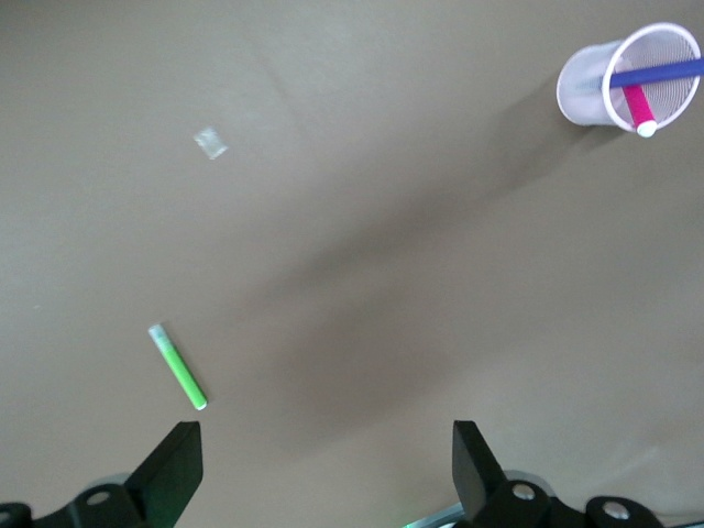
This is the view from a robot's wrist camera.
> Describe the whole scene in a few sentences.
A plain greyish-beige surface holds a green pen lying on its own and a small pale scrap. A white mesh cup at the upper right holds a blue pen and a pink pen. Two black gripper fingers reach in from the bottom edge, and a soft shadow falls across the middle.
> which of the point at 243,61 and the green pen at 178,367 does the camera see from farther away
The green pen at 178,367, it's more distant.
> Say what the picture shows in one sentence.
It shows a robot gripper's view of a beige surface with a loose green pen, a pale scrap and a white mesh cup containing two pens.
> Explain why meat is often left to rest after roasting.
Resting helps the meat hold on to its juices when it is sliced.
> From where this photo was taken, how far away is the small pale scrap at 210,143?
I'd estimate 46.8 cm.
> What's the range from the camera to the holder at 594,81?
The holder at 594,81 sits about 40.4 cm away.
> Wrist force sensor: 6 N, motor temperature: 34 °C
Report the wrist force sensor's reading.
The wrist force sensor reads 6 N.
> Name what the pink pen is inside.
A white mesh cup.
> How far do you reckon the small pale scrap at 210,143 is from the holder at 594,81?
The distance is about 39.6 cm.
